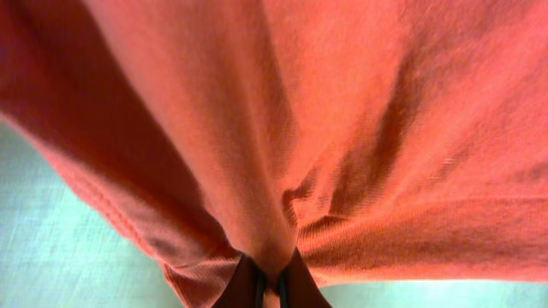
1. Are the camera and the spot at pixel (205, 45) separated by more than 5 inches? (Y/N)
N
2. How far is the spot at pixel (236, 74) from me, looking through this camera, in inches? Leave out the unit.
3.2
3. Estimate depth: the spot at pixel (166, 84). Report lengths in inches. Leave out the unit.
3.2
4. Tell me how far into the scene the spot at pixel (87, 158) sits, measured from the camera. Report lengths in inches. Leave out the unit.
3.5
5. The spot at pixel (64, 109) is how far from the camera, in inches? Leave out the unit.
3.3
